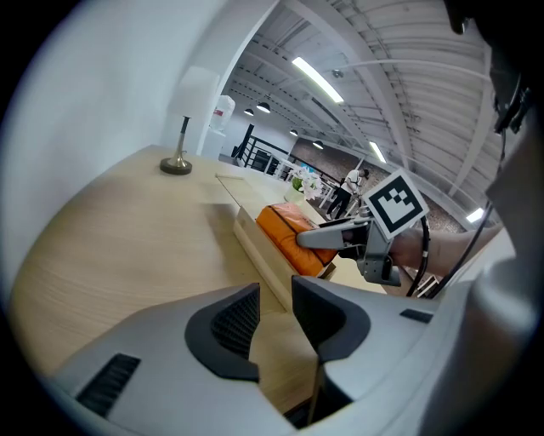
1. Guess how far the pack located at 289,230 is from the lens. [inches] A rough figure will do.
Around 9 in.
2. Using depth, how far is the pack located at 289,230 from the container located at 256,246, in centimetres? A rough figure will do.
About 8 cm apart.
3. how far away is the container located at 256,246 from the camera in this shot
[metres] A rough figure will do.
That's 0.25 m.
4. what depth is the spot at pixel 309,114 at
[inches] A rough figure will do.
141 in or so.
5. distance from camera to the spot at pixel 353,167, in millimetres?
Depth: 4058 mm.
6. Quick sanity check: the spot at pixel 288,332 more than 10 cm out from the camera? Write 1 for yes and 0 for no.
1
